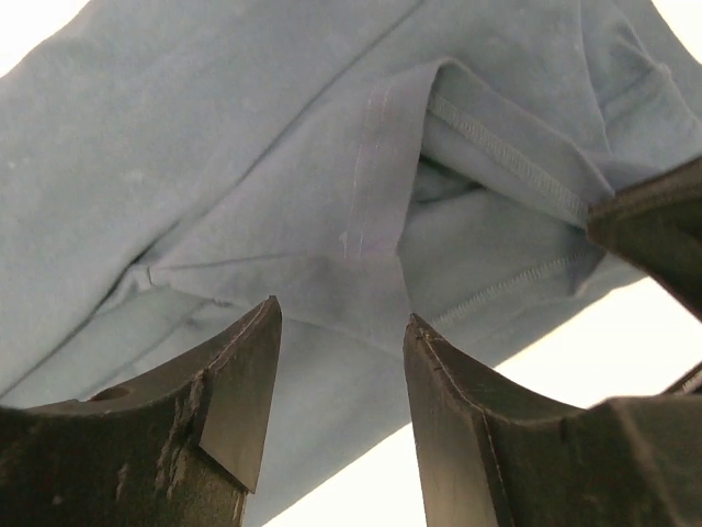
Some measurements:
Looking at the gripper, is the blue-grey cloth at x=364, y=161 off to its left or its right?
Right
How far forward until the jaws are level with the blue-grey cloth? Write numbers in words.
Seven centimetres
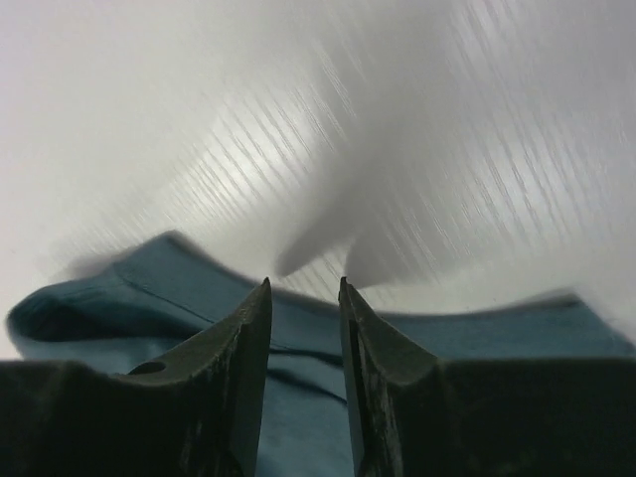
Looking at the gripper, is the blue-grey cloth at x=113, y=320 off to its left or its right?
Left
